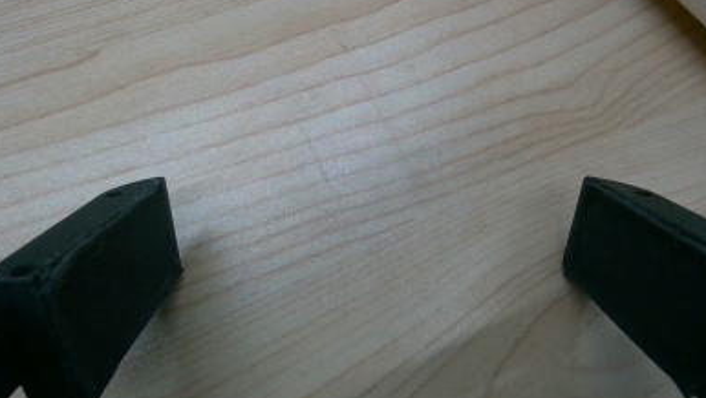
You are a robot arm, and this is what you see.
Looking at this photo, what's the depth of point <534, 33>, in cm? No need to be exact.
About 13 centimeters.

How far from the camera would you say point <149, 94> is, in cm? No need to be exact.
It's about 11 centimeters away.

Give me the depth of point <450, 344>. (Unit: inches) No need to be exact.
Depth: 4 inches.

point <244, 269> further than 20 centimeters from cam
No

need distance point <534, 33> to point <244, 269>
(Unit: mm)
113 millimeters

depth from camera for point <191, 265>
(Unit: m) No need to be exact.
I'd estimate 0.09 meters.

